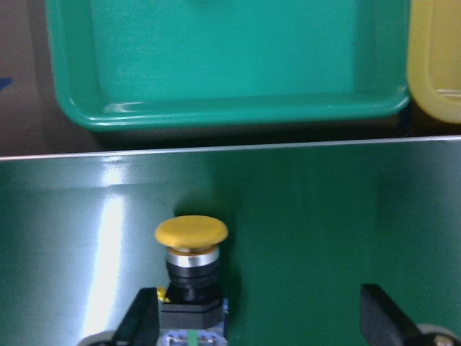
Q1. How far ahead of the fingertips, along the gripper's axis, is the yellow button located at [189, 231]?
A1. Approx. 15 mm.

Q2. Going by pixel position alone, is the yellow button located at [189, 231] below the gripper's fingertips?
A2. No.

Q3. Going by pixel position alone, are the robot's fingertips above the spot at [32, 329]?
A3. Yes.

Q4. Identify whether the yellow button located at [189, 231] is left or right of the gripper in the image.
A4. Left.

